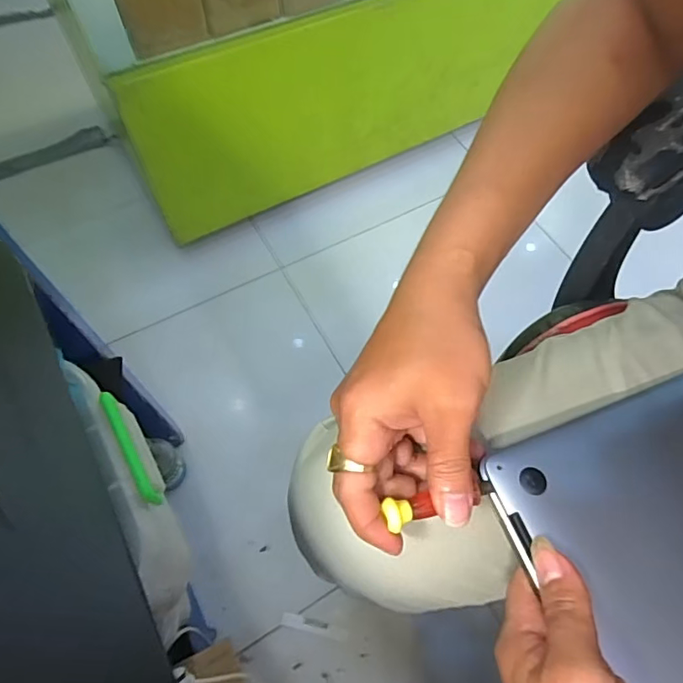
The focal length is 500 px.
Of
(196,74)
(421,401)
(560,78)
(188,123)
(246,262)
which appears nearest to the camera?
(421,401)

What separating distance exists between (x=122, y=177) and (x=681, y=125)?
123.0cm

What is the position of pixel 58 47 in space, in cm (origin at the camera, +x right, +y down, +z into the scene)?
(-78.1, -81.3, 133.8)

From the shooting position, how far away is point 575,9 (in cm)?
28.6

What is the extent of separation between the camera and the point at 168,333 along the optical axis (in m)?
1.015

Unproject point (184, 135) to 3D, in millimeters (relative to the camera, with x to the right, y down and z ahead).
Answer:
(-272, -360, 847)

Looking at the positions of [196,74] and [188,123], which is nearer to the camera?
[196,74]

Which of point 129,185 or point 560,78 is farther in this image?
point 129,185

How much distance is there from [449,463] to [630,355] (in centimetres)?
17.2

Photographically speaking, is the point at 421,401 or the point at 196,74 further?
the point at 196,74

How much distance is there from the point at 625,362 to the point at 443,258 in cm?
16.0

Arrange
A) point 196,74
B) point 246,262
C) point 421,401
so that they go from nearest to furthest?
point 421,401, point 196,74, point 246,262

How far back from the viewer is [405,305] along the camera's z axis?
269 millimetres

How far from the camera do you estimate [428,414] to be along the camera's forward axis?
0.249m

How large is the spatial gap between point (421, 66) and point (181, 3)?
530mm

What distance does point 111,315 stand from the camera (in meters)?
1.007

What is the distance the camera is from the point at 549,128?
282 mm

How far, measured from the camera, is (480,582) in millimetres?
318

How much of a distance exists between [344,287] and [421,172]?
355mm

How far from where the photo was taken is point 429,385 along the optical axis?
0.245 metres

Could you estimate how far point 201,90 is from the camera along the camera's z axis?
0.785 m

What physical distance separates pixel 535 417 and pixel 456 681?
0.674 m

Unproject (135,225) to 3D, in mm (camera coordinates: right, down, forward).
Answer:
(-495, -280, 1188)
